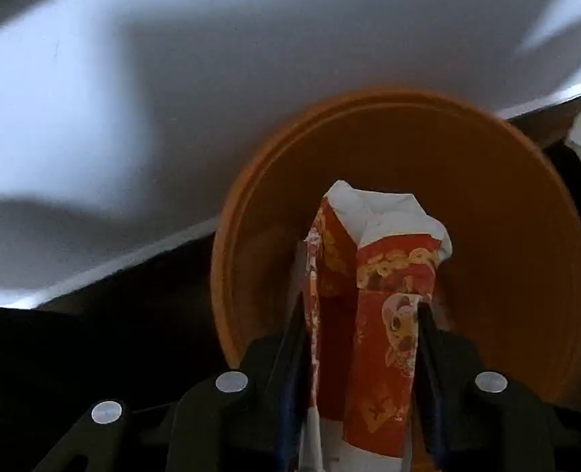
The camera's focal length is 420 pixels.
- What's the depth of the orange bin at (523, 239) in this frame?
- About 0.278 metres.
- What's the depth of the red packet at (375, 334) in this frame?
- About 0.083 metres.
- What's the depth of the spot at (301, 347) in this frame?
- About 0.089 metres.
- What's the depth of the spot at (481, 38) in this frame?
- About 0.246 metres.
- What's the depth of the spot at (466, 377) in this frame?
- About 0.077 metres.
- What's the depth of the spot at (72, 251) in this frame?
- About 0.325 metres.
